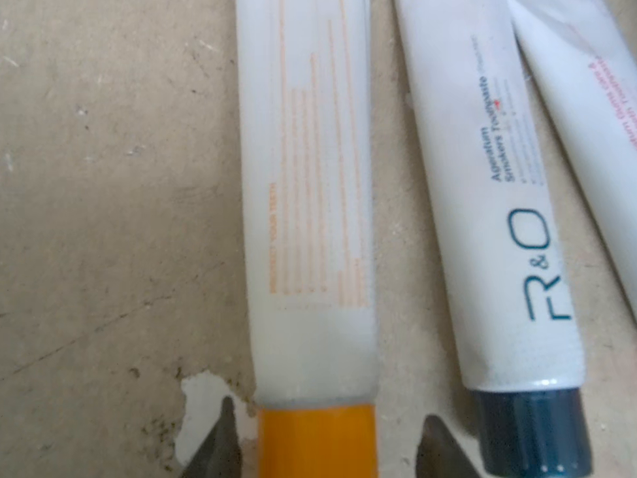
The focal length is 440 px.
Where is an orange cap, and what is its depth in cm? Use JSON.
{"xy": [319, 446], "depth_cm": 9.1}
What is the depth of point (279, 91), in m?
0.12
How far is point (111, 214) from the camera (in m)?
0.12
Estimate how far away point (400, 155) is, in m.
0.15
